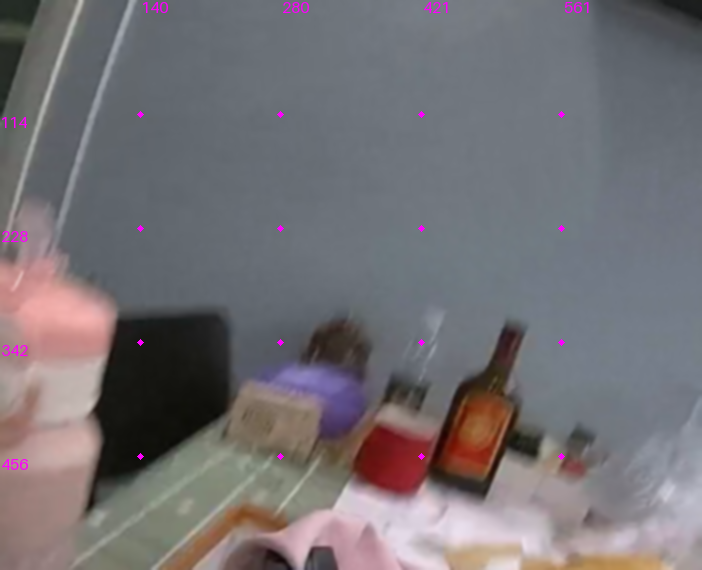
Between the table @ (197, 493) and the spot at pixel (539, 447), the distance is 0.576 m.
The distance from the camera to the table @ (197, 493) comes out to 0.693 m.
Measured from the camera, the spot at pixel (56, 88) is 1.190 m away.
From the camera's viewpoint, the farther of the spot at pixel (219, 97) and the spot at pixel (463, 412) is the spot at pixel (219, 97).
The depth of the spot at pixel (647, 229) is 1.102 m.
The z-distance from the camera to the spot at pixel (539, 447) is 1.060 m.
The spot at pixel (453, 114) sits 1.127 m from the camera.
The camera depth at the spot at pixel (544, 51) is 1.110 m.
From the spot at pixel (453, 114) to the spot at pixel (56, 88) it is 0.685 m.
